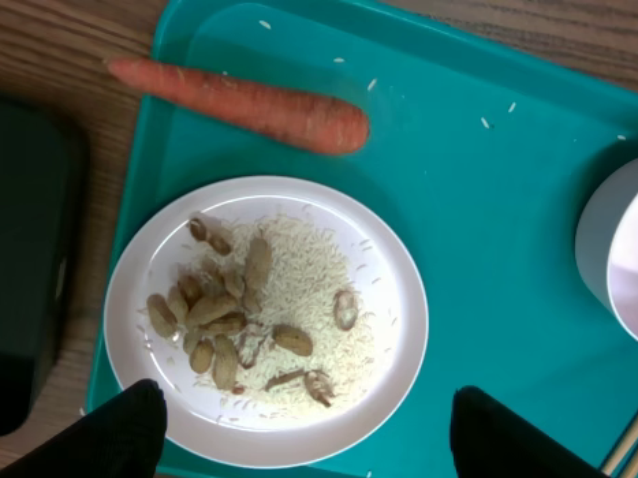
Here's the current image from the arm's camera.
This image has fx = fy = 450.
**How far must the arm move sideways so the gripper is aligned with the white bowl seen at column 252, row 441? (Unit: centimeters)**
3.7 to the left

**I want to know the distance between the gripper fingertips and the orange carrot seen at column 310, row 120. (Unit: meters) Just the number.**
0.155

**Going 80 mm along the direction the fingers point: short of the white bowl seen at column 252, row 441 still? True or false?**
true

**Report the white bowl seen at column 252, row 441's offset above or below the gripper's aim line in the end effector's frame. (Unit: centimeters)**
16.8 down

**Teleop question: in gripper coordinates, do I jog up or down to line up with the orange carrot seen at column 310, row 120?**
up

